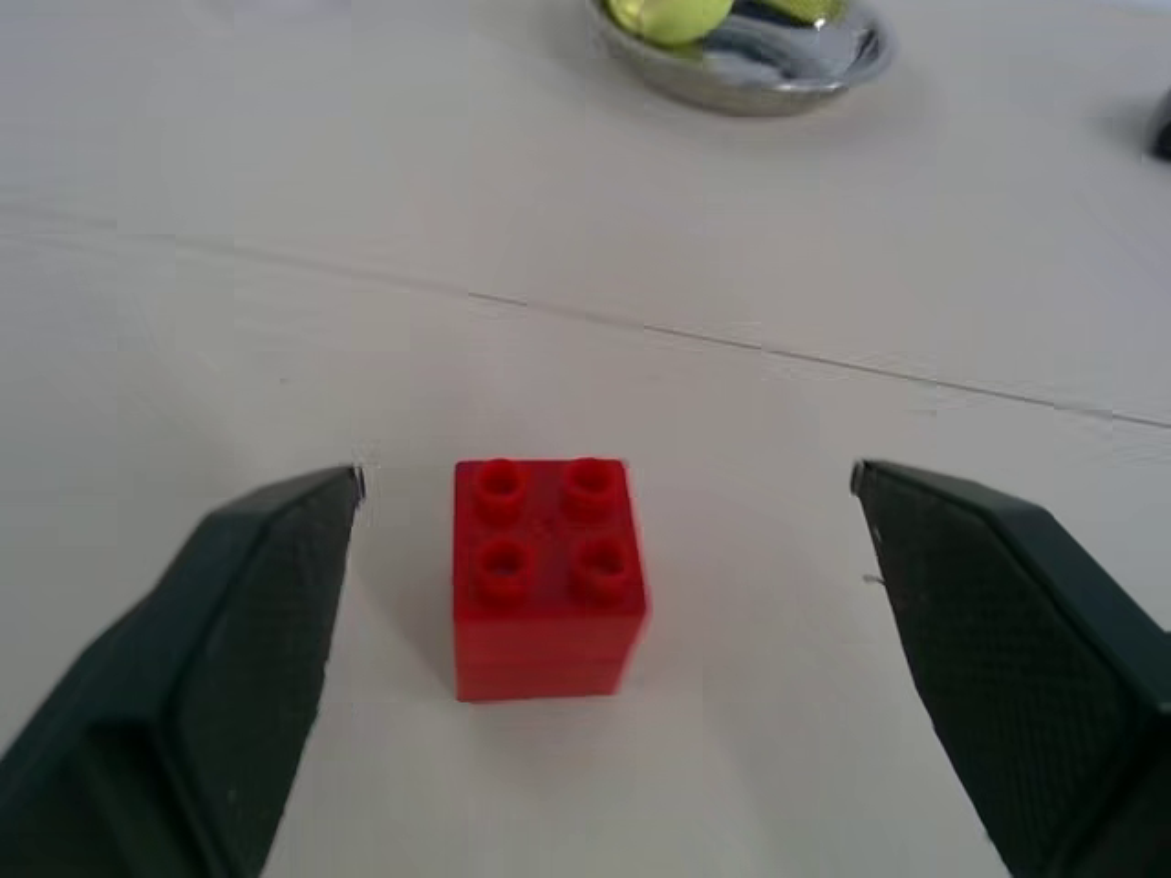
The true length of the red cube, not its pixel size, is 0.047 m.
The red cube has a width of 0.034 m.
The red cube appears at a camera distance of 0.126 m.
